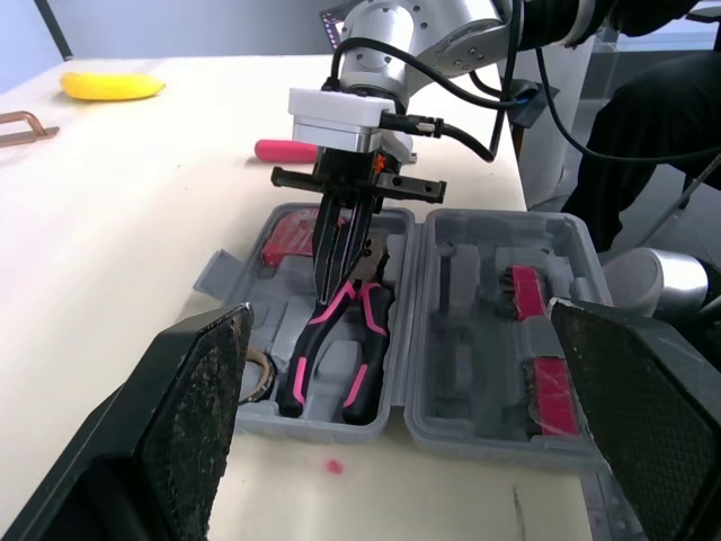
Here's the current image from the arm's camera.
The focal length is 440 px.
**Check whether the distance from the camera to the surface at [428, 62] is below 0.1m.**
No.

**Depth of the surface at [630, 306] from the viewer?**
0.389m.

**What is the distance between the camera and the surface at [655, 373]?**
0.067m.

